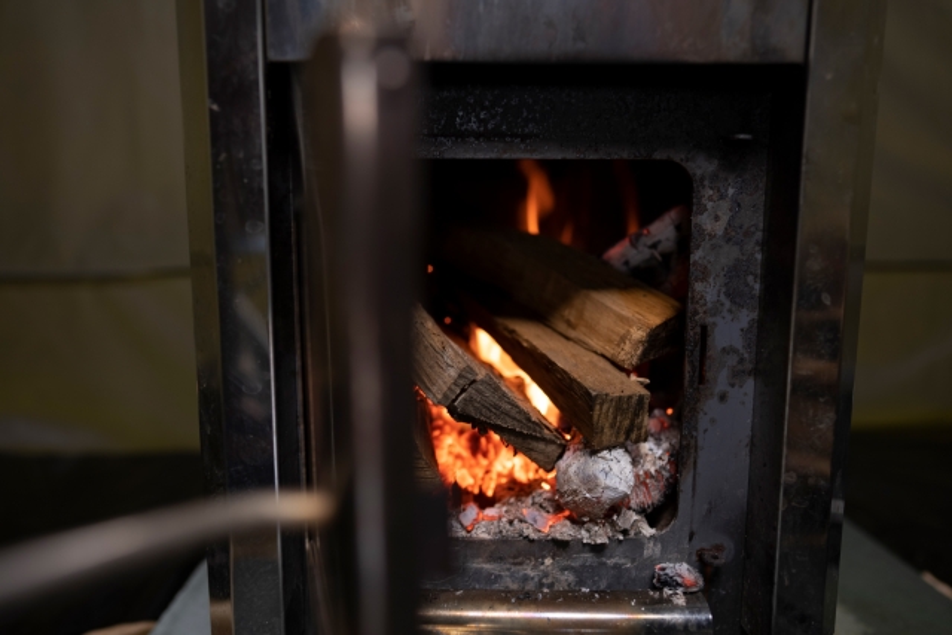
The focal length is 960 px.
Measured along its longest side, the stove firebox opening at (554,347) is about 200 millimeters.
